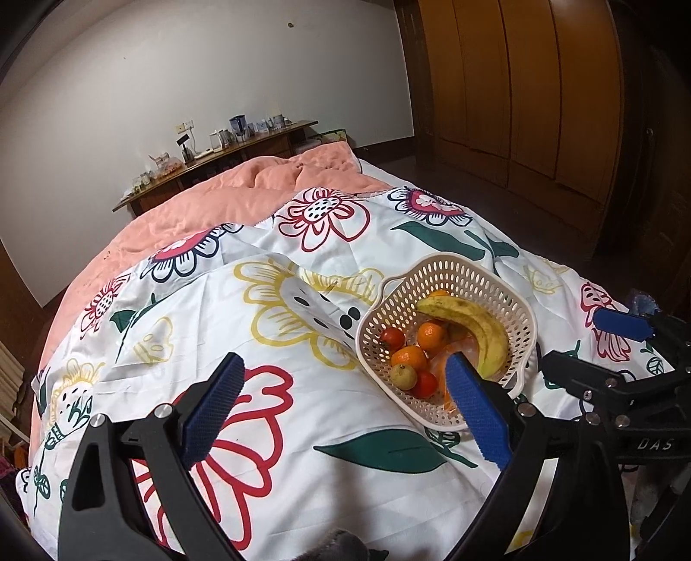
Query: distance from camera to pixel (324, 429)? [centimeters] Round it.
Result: approx. 15 cm
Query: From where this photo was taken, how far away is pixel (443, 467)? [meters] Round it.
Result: approx. 0.13 m
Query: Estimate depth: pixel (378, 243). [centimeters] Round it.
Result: approx. 42 cm
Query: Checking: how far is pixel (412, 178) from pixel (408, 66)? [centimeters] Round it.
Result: approx. 163 cm
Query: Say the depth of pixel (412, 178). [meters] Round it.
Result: approx. 2.39 m
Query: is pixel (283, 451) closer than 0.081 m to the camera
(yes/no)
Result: no
